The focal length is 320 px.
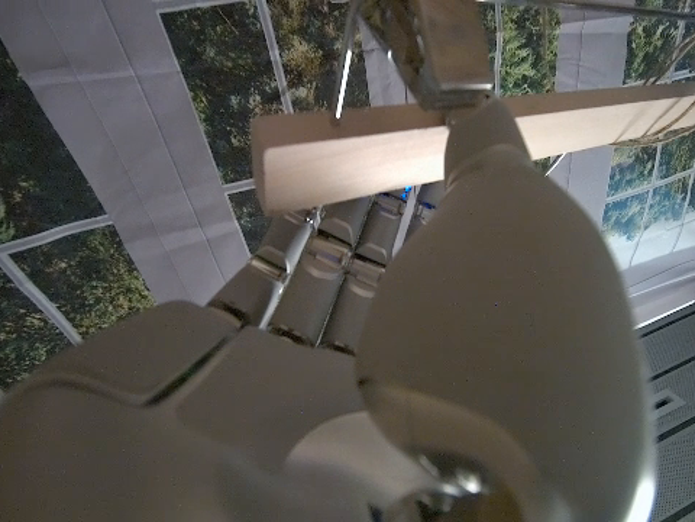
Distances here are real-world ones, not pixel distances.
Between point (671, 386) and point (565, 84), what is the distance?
4.876 ft

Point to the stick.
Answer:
(388, 145)

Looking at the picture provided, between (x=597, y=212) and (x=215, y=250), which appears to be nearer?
(x=215, y=250)

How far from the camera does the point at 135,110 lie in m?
0.436

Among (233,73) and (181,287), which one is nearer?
(233,73)

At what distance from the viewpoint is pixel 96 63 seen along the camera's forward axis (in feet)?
1.341

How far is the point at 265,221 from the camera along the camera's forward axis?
0.517 metres

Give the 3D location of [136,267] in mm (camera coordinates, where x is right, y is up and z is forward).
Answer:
(-306, -10, 509)

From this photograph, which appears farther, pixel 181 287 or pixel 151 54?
pixel 181 287

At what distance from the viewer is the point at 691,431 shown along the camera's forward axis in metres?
1.114

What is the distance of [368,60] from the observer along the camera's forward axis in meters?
0.454

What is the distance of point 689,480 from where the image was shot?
1.009m

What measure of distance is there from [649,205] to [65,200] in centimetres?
107.7

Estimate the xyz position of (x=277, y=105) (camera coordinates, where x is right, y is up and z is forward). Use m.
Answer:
(-0.092, 0.195, 0.457)

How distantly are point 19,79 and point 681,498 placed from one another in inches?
74.17

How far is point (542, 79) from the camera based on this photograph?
0.522 metres

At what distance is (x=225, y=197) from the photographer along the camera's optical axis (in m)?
0.493

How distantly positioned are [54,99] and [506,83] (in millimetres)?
610
